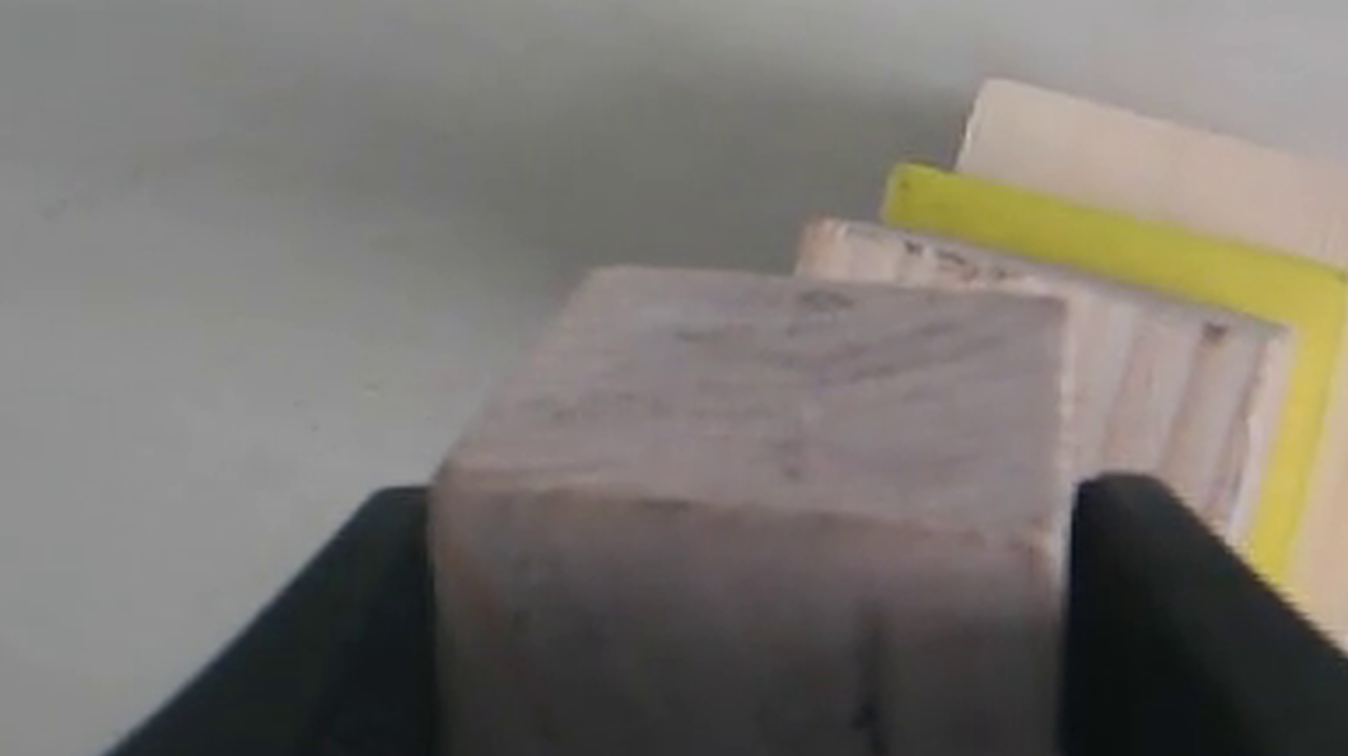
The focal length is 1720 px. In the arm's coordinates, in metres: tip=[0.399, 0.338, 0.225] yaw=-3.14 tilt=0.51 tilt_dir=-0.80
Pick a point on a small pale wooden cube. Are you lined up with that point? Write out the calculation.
Small pale wooden cube: pixel (754, 523)
Spot straight below the gripper: (766, 617)
Offset right in the image ≈ 0.007 m
Offset up in the image ≈ 0.012 m
Image right, in the arm's axes = (cos(yaw), sin(yaw)) = (cos(-3.14), sin(-3.14)) = (-1.000, -0.002)
Image up, in the arm's axes = (-sin(yaw), cos(yaw)) = (0.002, -1.000)
Move = offset right * image right + offset up * image up = 0.007 * (-1.000, -0.002) + 0.012 * (0.002, -1.000) = (-0.007, -0.012) m
Goal = tip + move = (0.399, 0.338) + (-0.007, -0.012) = (0.392, 0.326) m
Distance to move = sqrt((-0.007)^2 + (-0.012)^2) = 0.014 m
Lined up (within 0.02 m)? 0.014 < 0.02, so yes
